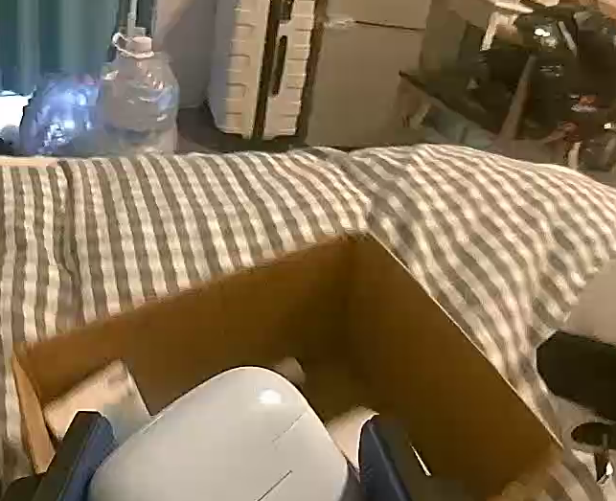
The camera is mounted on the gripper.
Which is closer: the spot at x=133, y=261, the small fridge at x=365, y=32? the spot at x=133, y=261
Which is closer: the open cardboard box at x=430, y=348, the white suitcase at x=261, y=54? the open cardboard box
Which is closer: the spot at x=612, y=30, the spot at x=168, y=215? the spot at x=168, y=215
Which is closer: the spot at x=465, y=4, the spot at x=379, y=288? the spot at x=379, y=288
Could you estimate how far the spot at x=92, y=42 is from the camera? about 2.08 m
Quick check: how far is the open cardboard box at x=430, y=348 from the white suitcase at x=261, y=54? about 1.74 m
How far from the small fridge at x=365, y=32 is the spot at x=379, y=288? about 1.82 m
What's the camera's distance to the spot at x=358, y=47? about 2.01 m
